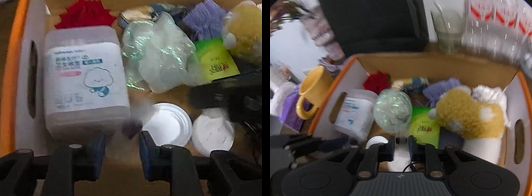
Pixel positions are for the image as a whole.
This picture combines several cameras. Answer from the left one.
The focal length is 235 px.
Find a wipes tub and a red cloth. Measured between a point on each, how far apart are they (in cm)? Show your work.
Wipes tub: pixel (85, 82), depth ≈ 16.8 cm
Red cloth: pixel (85, 14), depth ≈ 21.8 cm
Difference in the image plane ≈ 6.5 cm
Depth difference = 21.8 - 16.8 = 5.0 cm
Distance = sqrt(difference in the image plane^2 + depth difference^2) = sqrt(6.5^2 + 5.0^2) = 8.2 cm
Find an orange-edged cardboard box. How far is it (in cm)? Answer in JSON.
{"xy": [11, 63], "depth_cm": 14.0}
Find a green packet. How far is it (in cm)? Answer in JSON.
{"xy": [216, 63], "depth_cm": 21.0}
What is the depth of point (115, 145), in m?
0.185
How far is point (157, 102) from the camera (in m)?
0.202
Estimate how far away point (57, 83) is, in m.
0.167
